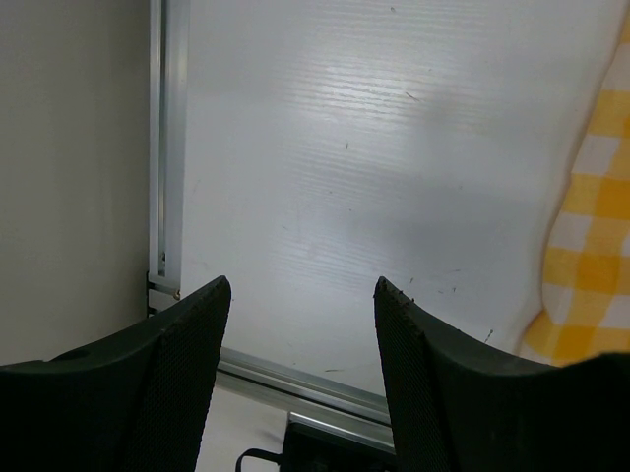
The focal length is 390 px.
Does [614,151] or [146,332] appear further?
[614,151]

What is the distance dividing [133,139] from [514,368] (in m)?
0.372

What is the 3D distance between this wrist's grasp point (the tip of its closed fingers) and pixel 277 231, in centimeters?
16.9

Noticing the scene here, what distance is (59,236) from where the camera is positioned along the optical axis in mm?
307

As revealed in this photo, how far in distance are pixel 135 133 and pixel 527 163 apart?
325mm

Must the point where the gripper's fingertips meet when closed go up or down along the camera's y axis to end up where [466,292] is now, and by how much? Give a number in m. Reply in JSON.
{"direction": "down", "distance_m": 0.023}

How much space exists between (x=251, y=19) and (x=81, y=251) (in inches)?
9.31

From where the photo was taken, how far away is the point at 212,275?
0.348 meters

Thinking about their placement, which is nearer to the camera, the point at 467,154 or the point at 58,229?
the point at 467,154

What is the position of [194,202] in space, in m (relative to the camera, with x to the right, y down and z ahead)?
(-0.103, -0.032, 0.331)

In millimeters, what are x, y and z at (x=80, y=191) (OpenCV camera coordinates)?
(-193, -40, 315)

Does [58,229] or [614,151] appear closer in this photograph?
[614,151]

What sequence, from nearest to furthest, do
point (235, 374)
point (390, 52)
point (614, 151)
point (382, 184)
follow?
point (614, 151) < point (390, 52) < point (382, 184) < point (235, 374)

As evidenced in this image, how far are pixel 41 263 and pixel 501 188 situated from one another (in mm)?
345

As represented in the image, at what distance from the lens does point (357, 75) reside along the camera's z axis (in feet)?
0.871

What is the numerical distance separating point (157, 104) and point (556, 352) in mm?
358

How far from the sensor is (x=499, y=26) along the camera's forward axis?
235 millimetres

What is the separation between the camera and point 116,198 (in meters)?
0.354

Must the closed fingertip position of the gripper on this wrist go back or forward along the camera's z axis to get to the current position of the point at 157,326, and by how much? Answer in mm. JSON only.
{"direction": "back", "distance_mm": 55}

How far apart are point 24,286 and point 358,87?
288 millimetres

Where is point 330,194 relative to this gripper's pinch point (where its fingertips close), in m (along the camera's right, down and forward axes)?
(0.018, -0.051, 0.145)

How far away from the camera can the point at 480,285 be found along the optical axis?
0.284m

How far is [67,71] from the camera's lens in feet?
0.913

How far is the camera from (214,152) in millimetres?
312

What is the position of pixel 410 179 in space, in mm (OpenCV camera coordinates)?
(68, -43, 276)

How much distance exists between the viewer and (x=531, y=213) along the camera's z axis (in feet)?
0.854

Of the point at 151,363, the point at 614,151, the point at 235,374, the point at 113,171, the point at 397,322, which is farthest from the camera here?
the point at 235,374
